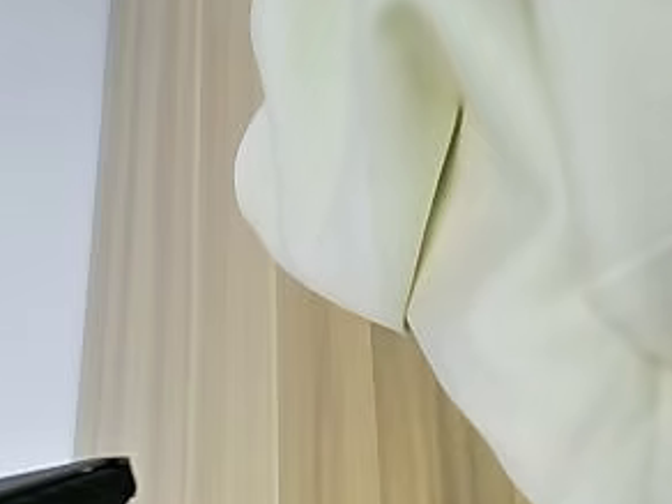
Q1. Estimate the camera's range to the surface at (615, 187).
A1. Its depth is about 3.9 in.

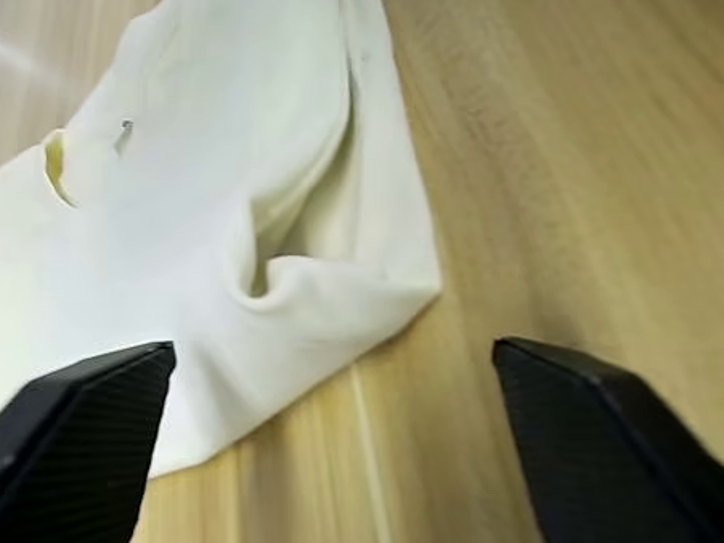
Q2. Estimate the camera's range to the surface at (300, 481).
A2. Its depth is about 4.8 in.

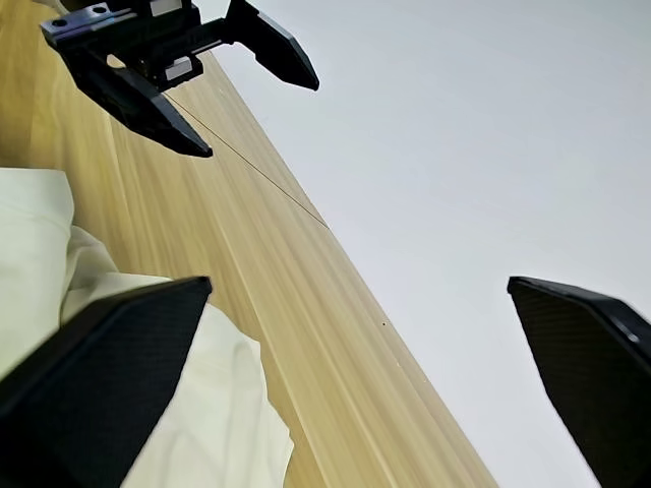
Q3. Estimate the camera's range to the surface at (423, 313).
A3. Its depth is about 26.0 in.

